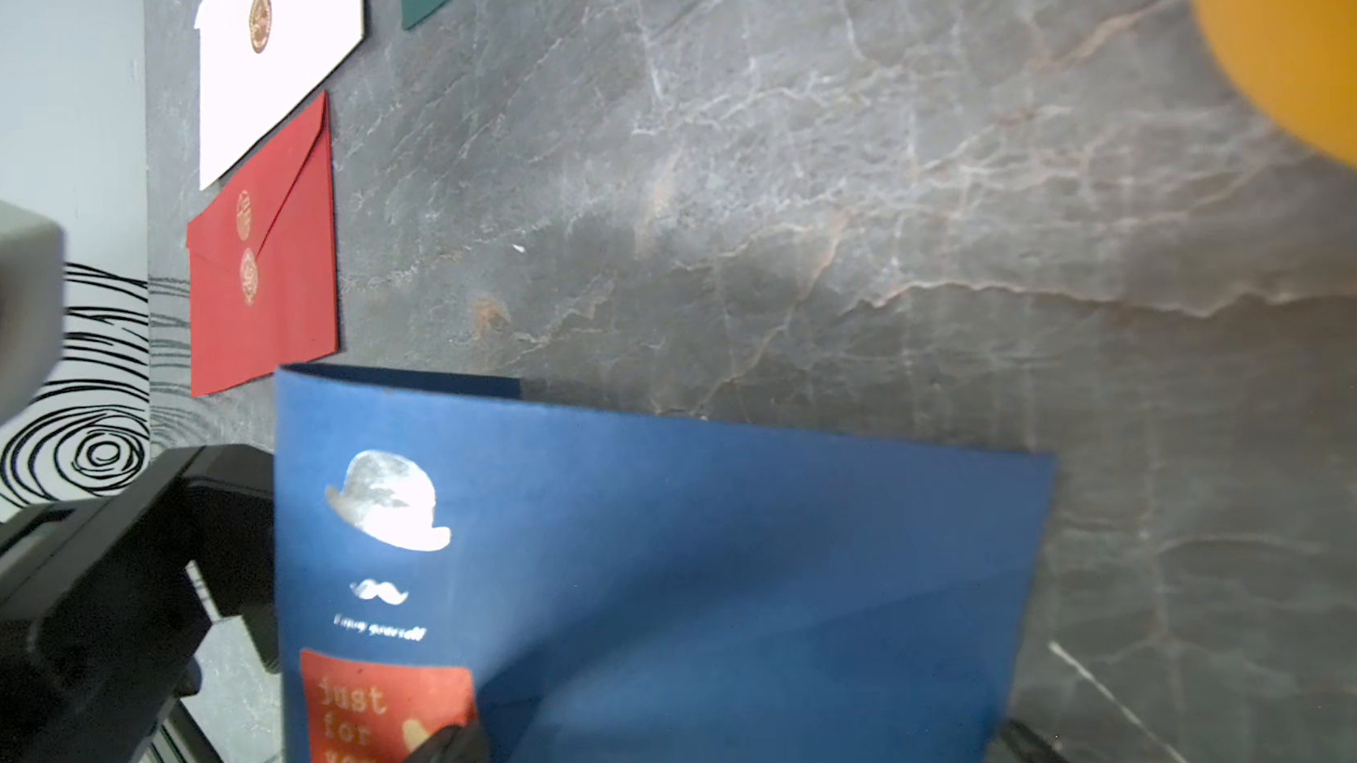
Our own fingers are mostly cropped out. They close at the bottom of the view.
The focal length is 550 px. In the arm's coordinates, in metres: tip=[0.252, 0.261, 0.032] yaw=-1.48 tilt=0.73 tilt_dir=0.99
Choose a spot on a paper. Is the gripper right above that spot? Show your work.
Paper: at (282, 11)
Going straight down, the gripper lands at: (778, 717)
Gap right in the image ~ -0.286 m
Gap up in the image ~ 0.240 m
Image right, in the arm's axes = (cos(yaw), sin(yaw)) = (cos(-1.48), sin(-1.48)) = (0.091, -0.996)
Image up, in the arm's axes = (-sin(yaw), cos(yaw)) = (0.996, 0.091)
Move = gap right * image right + gap up * image up = -0.286 * (0.091, -0.996) + 0.240 * (0.996, 0.091) = (0.213, 0.307) m
Goal = tip + move = (0.252, 0.261) + (0.213, 0.307) = (0.465, 0.568) m
Distance to move = sqrt(0.213**2 + 0.307**2) = 0.374 m
Lined up (within 0.02 m)? 0.374 >= 0.02, so no
